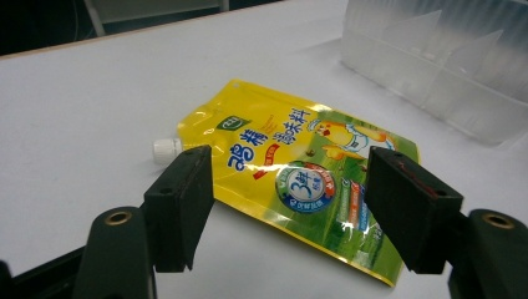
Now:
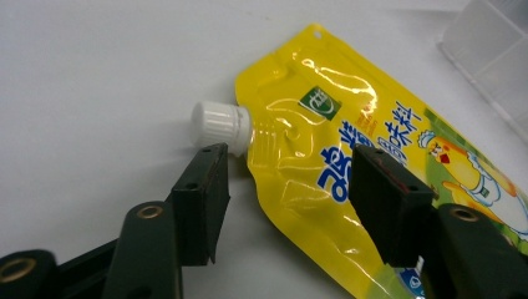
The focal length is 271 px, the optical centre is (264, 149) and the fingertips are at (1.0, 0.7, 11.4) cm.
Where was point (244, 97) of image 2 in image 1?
[183, 134]
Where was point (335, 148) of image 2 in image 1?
[237, 144]
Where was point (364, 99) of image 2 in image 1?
[267, 113]
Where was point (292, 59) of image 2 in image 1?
[217, 104]
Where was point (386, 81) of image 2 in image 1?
[286, 98]
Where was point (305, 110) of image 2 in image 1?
[221, 130]
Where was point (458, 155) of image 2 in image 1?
[338, 127]
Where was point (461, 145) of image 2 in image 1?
[344, 121]
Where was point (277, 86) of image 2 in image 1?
[204, 122]
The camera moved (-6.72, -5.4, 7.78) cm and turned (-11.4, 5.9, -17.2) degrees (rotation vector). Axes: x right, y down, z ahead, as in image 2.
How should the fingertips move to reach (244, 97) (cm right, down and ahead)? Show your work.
In image 1: (183, 134)
Lens distortion: small
Corrected for the turn = (183, 134) rotated by (11.4, -5.9, 17.2) degrees = (165, 48)
Parallax in x = 165 - 244 = -79 px
Pixels from centre = 165 - 264 = -99 px
Depth = (focal length * move right - pixels from centre * move ahead) / parallax = (271 * (-6.72) - (-99) * 7.78) / (-79) = (-1821.12 - (-770.22)) / (-79) = -1050.9 / (-79) = 13.3 cm
Right of the camera = (x - centre x) * depth / focal length = (244 - 264) * 13.3 / 271 = -1.0 cm
Down from the camera = (y - centre y) * depth / focal length = (97 - 149) * 13.3 / 271 = -2.6 cm
From the fingertips = (right, down, depth) - fingertips = (-1.0, -2.6, 13.3) - (1.0, 0.7, 11.4) = (-2.0, -3.3, 1.9) cm
Would the fingertips close on that exact spot? no
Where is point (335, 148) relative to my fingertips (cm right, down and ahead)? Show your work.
In image 1: (237, 144)
Lens distortion: small
Corrected for the turn = (237, 144) rotated by (11.4, -5.9, 17.2) degrees = (219, 77)
Parallax in x = 219 - 335 = -116 px
Pixels from centre = 219 - 264 = -45 px
Depth = (focal length * move right - pixels from centre * move ahead) / parallax = (271 * (-6.72) - (-45) * 7.78) / (-116) = (-1821.12 - (-350.1)) / (-116) = -1471.02 / (-116) = 12.7 cm
Right of the camera = (x - centre x) * depth / focal length = (335 - 264) * 12.7 / 271 = 3.3 cm
Down from the camera = (y - centre y) * depth / focal length = (148 - 149) * 12.7 / 271 = 0.0 cm
From the fingertips = (right, down, depth) - fingertips = (3.3, 0.0, 12.7) - (1.0, 0.7, 11.4) = (2.3, -0.7, 1.3) cm
Would the fingertips close on that exact spot? no
